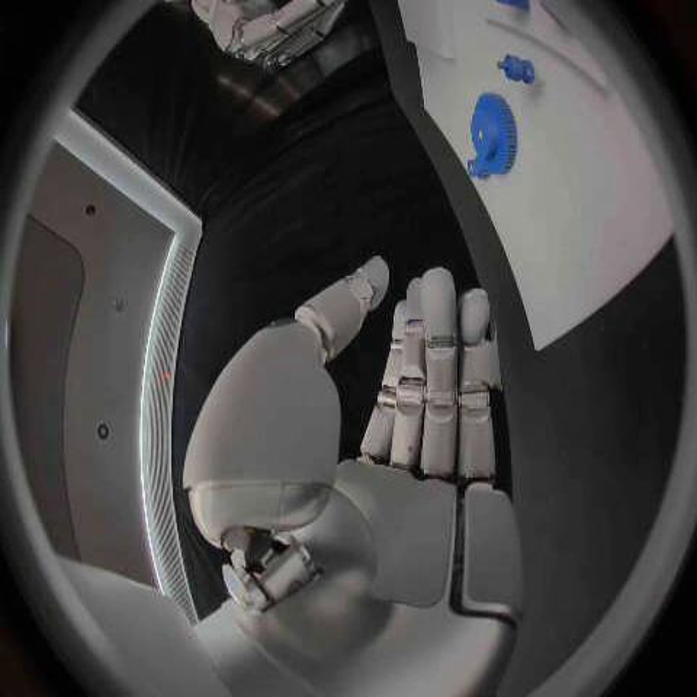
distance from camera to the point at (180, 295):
138.1 centimeters.
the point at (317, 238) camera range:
89.9 centimeters.
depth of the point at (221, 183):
131.9 centimeters.
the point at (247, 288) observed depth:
105.7 centimeters.
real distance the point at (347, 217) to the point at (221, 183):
143.3 centimeters.
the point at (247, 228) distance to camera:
117.2 centimeters.
